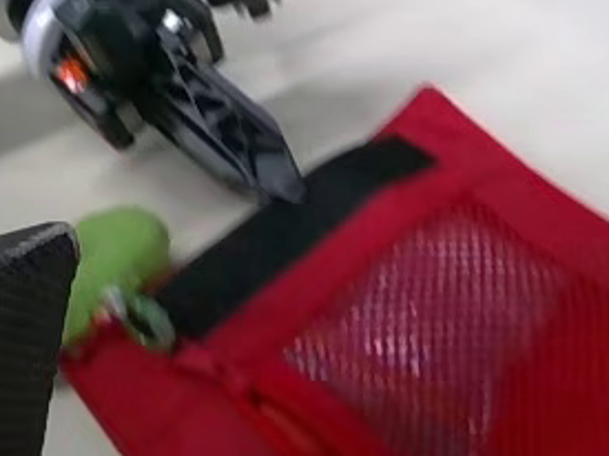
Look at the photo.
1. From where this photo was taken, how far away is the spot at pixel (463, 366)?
274mm
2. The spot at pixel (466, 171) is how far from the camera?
353mm
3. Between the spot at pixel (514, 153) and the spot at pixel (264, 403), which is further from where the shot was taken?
the spot at pixel (514, 153)
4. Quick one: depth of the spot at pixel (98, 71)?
326mm
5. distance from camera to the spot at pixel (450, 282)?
301mm
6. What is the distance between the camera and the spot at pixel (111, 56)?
319mm
